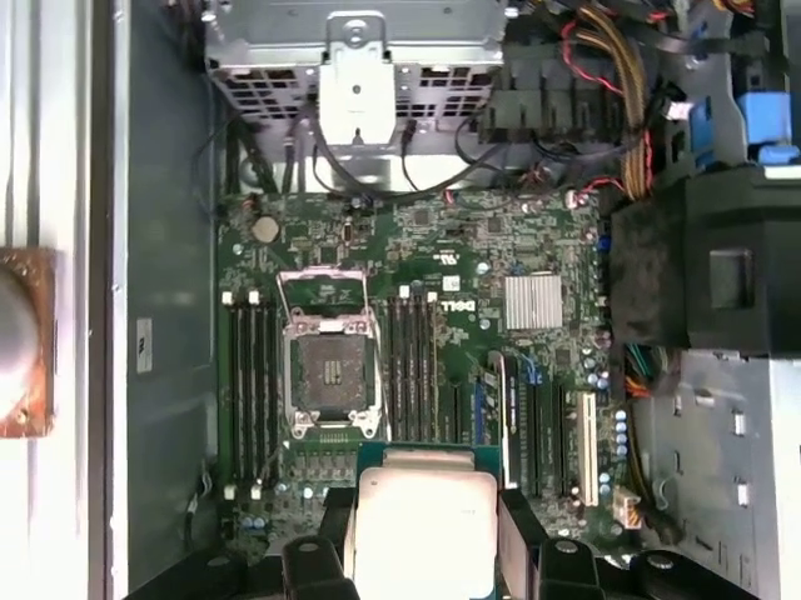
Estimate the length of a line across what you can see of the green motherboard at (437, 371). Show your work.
Actual size ≈ 30.4 cm
Edges: (219, 377), (606, 368)
Size in pixels = √((606 − 219)² + (377 − 368)²) = 387 px
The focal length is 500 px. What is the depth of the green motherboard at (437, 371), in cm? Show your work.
Depth = focal length × actual size ÷ size in pixels = 500 × 30.4 ÷ 387 = 39.3 cm
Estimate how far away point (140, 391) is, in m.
0.277
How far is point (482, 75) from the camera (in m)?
0.337
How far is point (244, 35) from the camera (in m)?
0.317
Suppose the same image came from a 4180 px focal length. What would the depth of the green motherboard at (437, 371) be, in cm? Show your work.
Depth = focal length × actual size ÷ size in pixels = 4180 × 30.4 ÷ 387 = 328.4 cm
